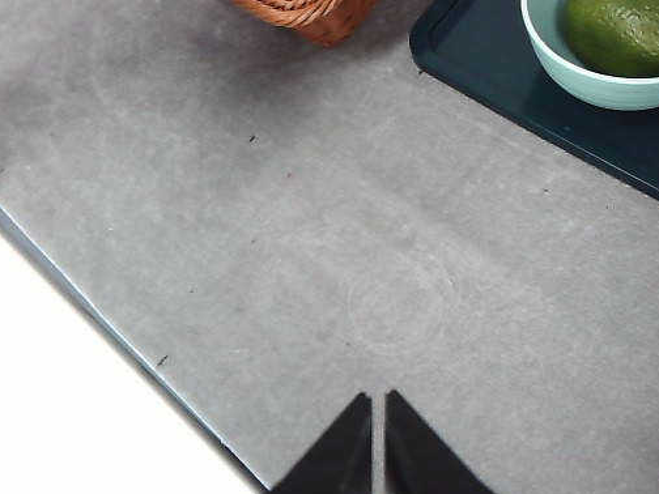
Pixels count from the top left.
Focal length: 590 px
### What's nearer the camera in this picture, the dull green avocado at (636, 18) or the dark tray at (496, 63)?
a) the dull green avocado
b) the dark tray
a

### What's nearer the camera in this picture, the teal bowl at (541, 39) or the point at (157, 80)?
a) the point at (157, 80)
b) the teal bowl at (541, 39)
b

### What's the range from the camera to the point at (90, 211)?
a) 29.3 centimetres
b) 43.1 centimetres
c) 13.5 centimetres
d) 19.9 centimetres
b

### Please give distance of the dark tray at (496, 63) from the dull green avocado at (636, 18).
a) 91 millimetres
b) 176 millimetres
a

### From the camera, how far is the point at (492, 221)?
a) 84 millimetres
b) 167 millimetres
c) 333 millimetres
c

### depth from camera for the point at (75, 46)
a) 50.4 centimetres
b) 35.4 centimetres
a

